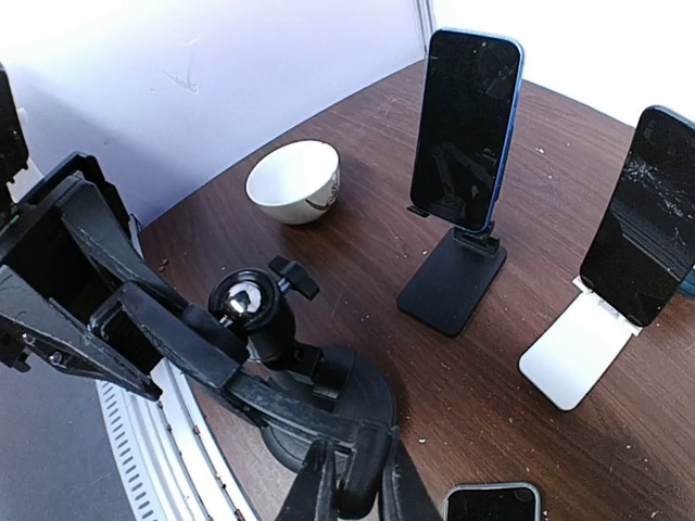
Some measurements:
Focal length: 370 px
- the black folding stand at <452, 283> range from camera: 347 millimetres
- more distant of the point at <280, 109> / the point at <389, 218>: The point at <280, 109>
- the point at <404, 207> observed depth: 428 millimetres
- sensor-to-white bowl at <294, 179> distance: 464 millimetres
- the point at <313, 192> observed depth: 398 millimetres
